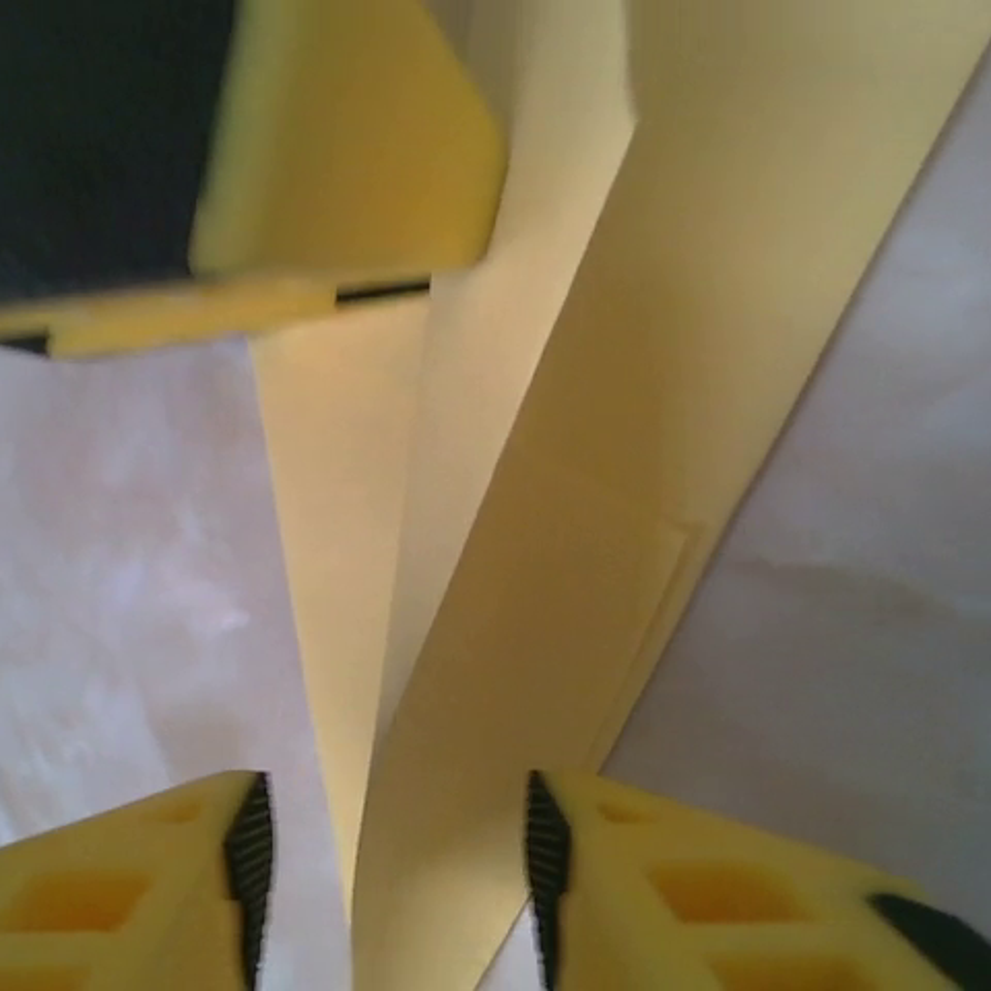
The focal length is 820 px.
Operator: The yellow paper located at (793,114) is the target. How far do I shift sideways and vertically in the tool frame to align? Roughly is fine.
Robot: Right: 5 cm, up: 7 cm.
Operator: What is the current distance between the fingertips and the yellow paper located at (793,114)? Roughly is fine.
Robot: 10 cm.
